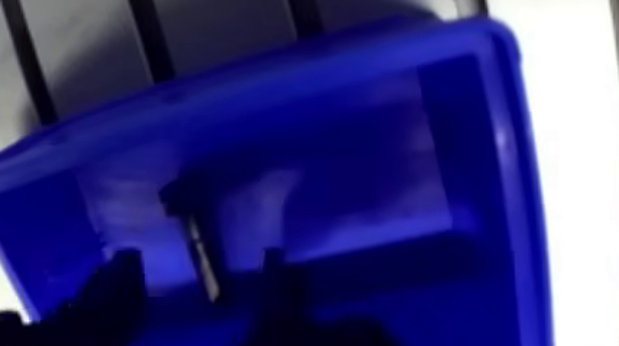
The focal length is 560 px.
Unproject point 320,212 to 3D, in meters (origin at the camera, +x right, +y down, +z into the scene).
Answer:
(0.004, 0.013, 0.184)

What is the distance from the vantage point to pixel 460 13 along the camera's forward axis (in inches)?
6.59

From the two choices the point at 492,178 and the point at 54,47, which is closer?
the point at 492,178

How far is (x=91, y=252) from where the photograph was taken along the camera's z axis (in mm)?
195

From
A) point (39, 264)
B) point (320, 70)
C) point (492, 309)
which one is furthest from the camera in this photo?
point (39, 264)

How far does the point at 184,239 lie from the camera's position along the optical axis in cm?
18.1

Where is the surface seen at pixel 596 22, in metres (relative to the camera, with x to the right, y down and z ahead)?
(0.089, -0.048, 0.152)

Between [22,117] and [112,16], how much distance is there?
55 millimetres

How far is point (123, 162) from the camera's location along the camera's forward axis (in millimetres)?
185

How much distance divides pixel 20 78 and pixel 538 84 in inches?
7.01

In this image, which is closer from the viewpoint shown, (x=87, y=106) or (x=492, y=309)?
(x=492, y=309)

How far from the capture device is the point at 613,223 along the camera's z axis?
6.87 inches

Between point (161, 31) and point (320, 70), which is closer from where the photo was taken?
point (320, 70)

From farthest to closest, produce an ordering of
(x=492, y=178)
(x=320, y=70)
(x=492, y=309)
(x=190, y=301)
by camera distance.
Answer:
(x=190, y=301) > (x=492, y=309) > (x=492, y=178) > (x=320, y=70)

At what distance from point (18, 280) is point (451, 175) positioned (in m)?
0.149

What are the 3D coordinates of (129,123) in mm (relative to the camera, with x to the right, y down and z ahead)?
(-35, -10, 103)

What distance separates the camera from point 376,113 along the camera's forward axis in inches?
6.71

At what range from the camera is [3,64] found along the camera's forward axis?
0.180 metres

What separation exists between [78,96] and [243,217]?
73 mm

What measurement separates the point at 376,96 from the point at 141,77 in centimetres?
7.7

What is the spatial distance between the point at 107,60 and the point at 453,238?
0.429ft

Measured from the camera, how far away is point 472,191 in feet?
0.510

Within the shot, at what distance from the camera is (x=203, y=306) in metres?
0.199
